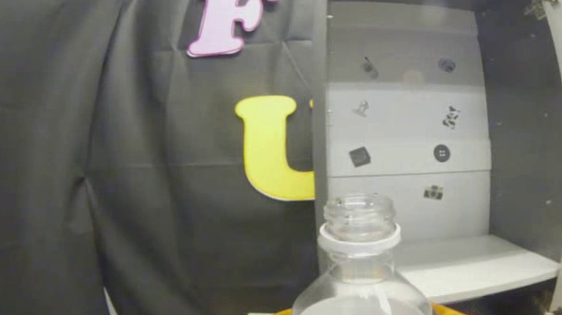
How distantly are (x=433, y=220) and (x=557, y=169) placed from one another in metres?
0.309

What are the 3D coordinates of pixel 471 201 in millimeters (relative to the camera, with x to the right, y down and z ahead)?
(418, 117, 569)

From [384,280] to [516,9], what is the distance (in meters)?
0.627

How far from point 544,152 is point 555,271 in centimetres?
23.4

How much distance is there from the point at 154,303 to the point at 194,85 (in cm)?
76.1

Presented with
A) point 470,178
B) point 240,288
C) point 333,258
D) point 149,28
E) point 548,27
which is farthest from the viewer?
point 149,28

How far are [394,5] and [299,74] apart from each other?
13.53 inches

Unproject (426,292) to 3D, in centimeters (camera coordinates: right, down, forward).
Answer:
(19.0, 21.9, 34.6)

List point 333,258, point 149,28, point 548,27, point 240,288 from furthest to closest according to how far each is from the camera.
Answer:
point 149,28
point 240,288
point 548,27
point 333,258

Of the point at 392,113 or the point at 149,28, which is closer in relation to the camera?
the point at 392,113

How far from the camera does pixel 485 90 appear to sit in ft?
1.884

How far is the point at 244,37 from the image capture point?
2.881 ft

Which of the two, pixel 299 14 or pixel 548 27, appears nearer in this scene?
pixel 548 27

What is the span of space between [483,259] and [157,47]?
1.108 meters

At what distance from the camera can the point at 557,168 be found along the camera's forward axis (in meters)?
0.327

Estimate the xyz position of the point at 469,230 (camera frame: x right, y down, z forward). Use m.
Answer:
(0.416, 0.194, 0.568)

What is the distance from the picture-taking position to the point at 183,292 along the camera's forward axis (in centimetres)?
80.3

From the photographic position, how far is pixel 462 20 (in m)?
0.588

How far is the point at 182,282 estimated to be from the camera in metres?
0.806

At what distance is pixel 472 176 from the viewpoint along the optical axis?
1.876ft

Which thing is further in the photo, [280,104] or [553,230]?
[280,104]

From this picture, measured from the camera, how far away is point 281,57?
85.3 cm

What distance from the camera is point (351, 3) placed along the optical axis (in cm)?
64.1
